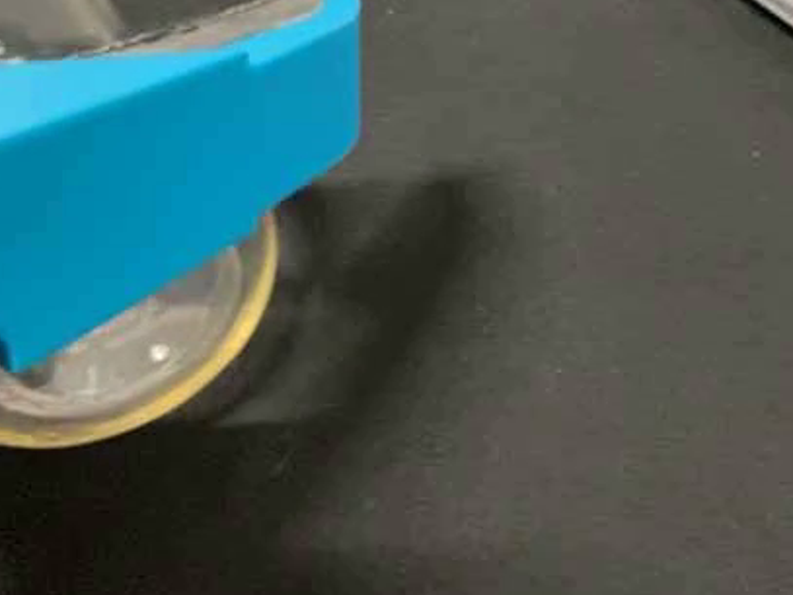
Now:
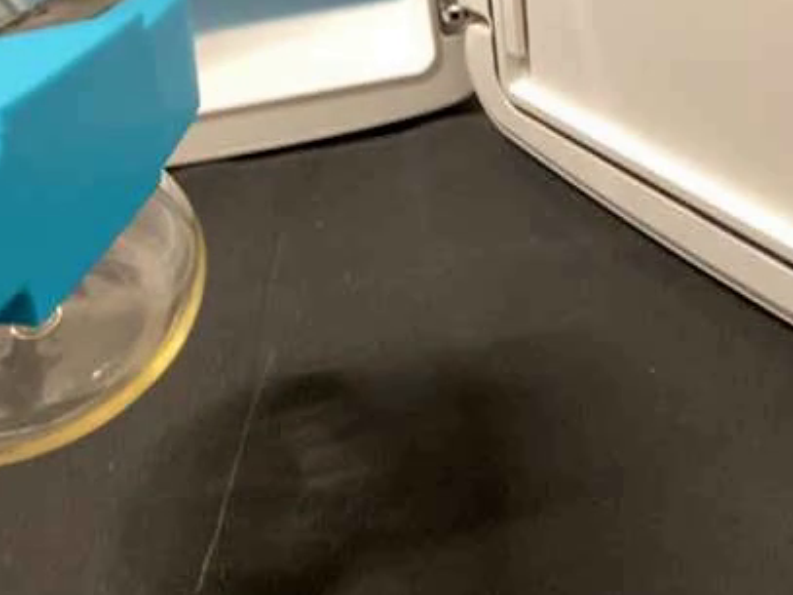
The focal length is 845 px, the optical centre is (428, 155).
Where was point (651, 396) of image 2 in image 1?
[754, 185]
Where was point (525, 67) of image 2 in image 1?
out of view
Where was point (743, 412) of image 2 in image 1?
out of view
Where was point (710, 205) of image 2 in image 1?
out of view
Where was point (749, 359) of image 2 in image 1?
out of view
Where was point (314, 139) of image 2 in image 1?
out of view
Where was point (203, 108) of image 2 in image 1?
out of view
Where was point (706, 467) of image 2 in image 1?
out of view
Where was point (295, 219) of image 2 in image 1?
out of view
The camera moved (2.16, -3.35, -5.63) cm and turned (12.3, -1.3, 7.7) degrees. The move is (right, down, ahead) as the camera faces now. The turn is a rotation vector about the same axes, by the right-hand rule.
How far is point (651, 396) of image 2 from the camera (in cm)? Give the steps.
In image 1: (754, 185)
Lens distortion: small
Corrected for the turn = (754, 185) rotated by (-12.3, 1.3, -7.7) degrees = (799, 324)
Shift in x = 799 - 651 = 148 px
Pixels from centre = 799 - 428 = 371 px
Depth = (focal length * move right - pixels from centre * move ahead) / shift = (845 * 2.16 - 371 * (-5.63)) / 148 = (1825.2 - (-2088.73)) / 148 = 3913.93 / 148 = 26.4 cm
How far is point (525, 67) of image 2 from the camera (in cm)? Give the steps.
In image 1: out of view, so can't triangulate
Depth by eye ≈ 35.7 cm
